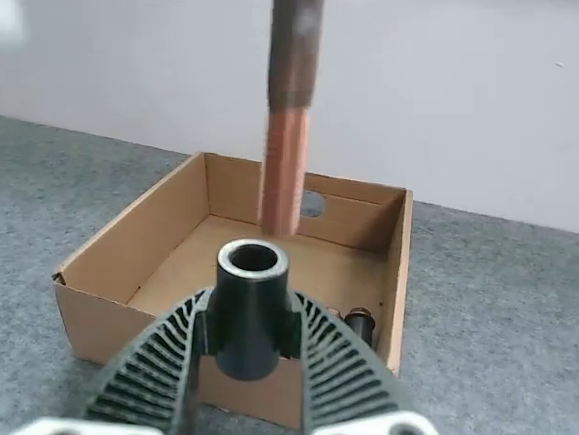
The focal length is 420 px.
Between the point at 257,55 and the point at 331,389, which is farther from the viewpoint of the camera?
the point at 257,55

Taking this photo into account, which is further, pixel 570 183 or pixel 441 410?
pixel 570 183

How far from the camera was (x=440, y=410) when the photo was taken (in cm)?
23.9

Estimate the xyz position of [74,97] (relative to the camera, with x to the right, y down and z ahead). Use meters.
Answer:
(-0.276, -0.153, 0.554)

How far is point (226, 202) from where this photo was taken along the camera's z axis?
0.390m

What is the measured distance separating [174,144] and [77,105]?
0.143 meters

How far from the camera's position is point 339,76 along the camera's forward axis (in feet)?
1.400

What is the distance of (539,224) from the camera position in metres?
0.423

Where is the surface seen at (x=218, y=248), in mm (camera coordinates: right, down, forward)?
(-59, 26, 354)

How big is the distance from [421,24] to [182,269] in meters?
0.297

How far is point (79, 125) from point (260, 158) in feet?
0.849

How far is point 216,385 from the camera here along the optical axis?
23.3 cm

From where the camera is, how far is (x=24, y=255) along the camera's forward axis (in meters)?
0.358

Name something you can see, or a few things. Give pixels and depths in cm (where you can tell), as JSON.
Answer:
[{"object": "sleeve", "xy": [250, 342], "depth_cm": 11.3}, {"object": "bolt", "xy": [289, 116]}]

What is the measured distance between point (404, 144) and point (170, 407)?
1.302 feet

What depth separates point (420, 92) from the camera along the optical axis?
409 millimetres

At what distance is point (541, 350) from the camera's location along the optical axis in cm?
28.3
